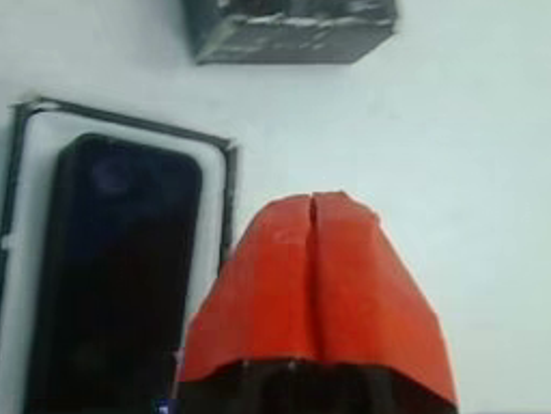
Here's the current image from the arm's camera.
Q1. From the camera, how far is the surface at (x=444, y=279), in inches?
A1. 8.0

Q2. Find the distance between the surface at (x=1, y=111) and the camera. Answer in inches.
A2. 6.2

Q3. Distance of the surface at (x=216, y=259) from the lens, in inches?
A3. 5.8

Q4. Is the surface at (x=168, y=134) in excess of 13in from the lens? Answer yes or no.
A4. No

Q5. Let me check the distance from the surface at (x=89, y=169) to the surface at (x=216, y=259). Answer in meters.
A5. 0.034

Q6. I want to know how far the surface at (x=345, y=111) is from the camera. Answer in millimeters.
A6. 201

